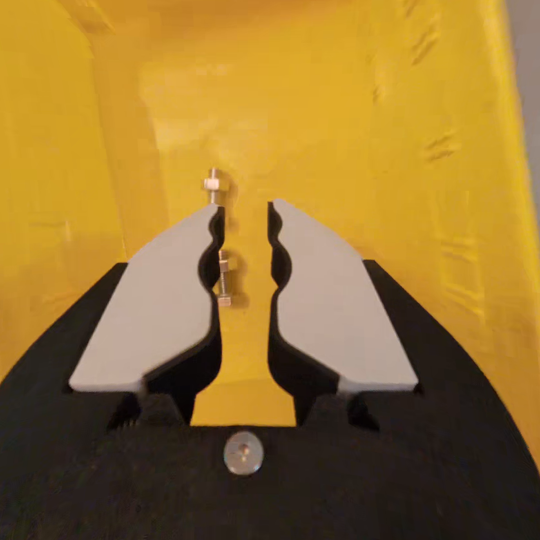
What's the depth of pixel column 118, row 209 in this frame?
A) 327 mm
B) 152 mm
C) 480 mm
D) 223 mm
D)

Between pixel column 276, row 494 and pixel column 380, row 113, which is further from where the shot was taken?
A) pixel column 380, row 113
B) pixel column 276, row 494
A)

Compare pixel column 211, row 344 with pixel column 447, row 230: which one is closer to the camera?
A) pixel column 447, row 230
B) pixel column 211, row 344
B)

